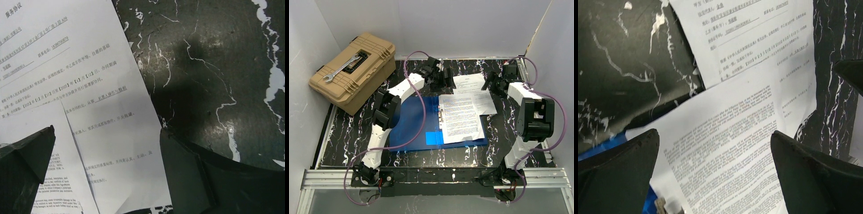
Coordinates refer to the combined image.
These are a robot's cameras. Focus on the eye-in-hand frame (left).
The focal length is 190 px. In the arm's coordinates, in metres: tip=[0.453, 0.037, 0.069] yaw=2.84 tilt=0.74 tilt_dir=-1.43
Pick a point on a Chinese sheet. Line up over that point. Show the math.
Chinese sheet: pixel (60, 67)
Going straight down, the gripper lands at: (126, 115)
Error right in the image ≈ -0.075 m
Error up in the image ≈ 0.048 m
Image right, in the arm's axes = (cos(yaw), sin(yaw)) = (cos(2.84), sin(2.84)) = (-0.955, 0.297)
Image up, in the arm's axes = (-sin(yaw), cos(yaw)) = (-0.297, -0.955)
Move = error right × image right + error up × image up = -0.075 × (-0.955, 0.297) + 0.048 × (-0.297, -0.955) = (0.057, -0.068) m
New position = tip + move = (0.453, 0.037) + (0.057, -0.068) = (0.510, -0.031) m
Distance to move = √(0.057² + (-0.068)²) = 0.089 m
Already lined up (within 0.02 m)? 0.089 ≥ 0.02, so no
